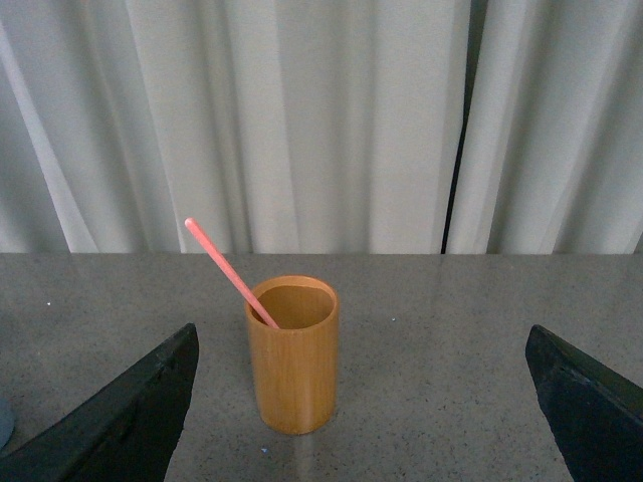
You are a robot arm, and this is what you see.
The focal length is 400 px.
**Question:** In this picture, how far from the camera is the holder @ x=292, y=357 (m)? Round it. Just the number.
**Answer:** 0.32

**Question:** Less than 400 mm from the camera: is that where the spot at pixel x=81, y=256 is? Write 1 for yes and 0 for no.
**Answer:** 0

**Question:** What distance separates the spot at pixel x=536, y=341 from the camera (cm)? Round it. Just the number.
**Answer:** 10

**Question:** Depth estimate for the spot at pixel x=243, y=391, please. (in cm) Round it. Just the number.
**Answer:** 42

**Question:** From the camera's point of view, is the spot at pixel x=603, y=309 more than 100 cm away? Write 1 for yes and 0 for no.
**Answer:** 0

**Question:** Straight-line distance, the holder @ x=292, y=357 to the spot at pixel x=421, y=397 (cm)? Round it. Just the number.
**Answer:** 17

